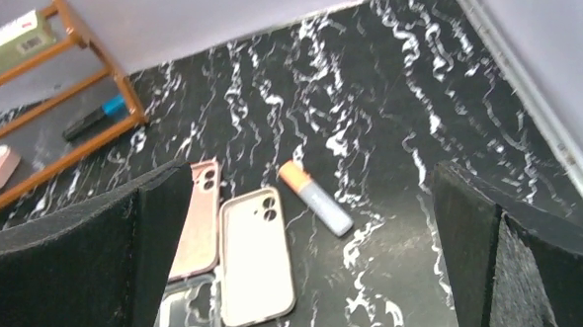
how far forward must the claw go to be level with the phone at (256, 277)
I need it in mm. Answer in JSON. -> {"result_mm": 83}
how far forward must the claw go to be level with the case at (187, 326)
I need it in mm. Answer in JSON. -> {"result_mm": 39}
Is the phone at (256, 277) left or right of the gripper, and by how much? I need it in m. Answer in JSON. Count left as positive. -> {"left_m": 0.072}
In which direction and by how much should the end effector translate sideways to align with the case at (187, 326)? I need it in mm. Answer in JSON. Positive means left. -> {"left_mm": 142}
